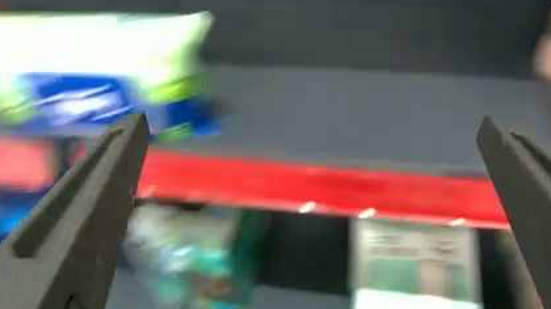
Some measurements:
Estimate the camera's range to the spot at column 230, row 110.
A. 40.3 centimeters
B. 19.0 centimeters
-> A.
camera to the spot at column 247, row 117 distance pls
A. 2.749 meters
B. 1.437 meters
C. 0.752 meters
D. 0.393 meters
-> D.
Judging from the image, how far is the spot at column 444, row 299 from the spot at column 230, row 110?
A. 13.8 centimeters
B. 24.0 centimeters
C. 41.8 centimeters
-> C.
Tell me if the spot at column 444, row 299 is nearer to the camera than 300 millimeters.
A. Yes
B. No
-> B.
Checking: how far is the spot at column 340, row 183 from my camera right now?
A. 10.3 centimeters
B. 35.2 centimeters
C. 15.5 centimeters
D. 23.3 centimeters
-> B.
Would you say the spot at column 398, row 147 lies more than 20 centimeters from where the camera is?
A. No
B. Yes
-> B.
